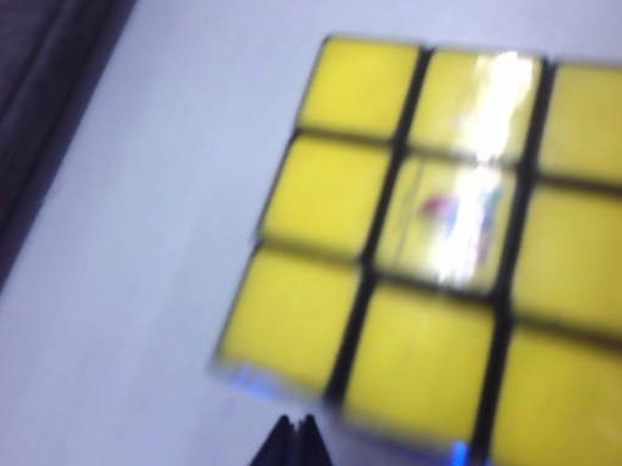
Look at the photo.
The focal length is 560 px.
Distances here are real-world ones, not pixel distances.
[request] How much is the distance from the point at [466, 12] to the point at [188, 352]?
[reply] 11.9 centimeters.
[request] How far off is the point at [44, 277] from whoever took this picture?
[reply] 16.7 centimeters.
[request] How far does the camera sit from the point at [188, 352]?
[reply] 14.7 centimeters.
[request] please estimate depth for the point at [126, 393]
[reply] 14.9 centimeters.
[request] For the log: distance between the point at [44, 277] and the point at [28, 261]?
[reply] 0.8 centimeters.
[request] How far is it from the point at [81, 324] over to the point at [0, 274]?
[reply] 3.2 centimeters.
